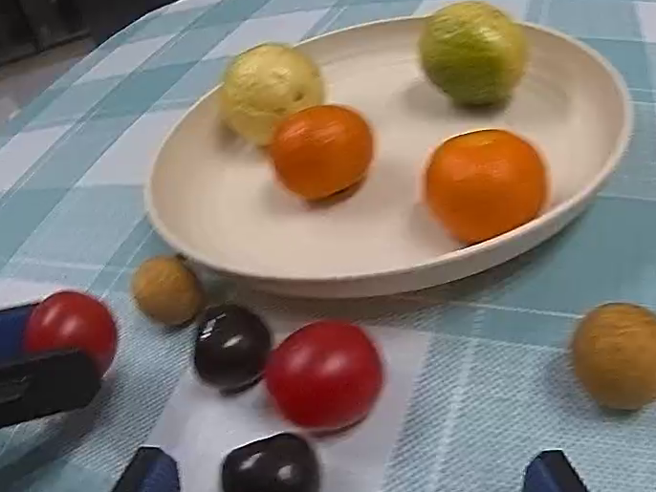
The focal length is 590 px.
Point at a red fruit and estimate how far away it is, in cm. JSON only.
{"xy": [323, 375], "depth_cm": 14.6}
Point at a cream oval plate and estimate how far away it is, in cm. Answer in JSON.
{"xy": [217, 203], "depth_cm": 24.4}
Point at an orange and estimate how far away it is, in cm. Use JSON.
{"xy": [489, 181], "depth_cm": 17.3}
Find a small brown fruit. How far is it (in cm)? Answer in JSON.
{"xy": [621, 345], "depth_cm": 13.0}
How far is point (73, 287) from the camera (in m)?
0.240
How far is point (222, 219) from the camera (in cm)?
23.6
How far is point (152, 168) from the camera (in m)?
0.232
